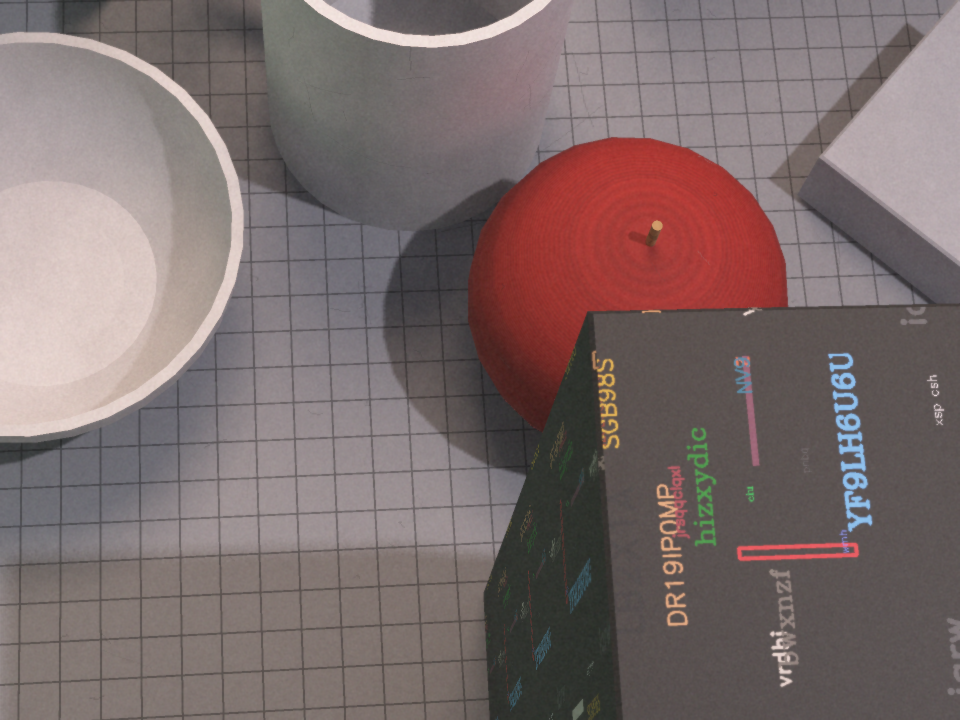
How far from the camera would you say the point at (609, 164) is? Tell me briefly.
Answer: Maybe 18.5 inches.
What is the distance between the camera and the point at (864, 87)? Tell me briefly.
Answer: About 22.1 inches from the camera.
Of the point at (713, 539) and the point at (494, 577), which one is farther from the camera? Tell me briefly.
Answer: Looks like the point at (494, 577).
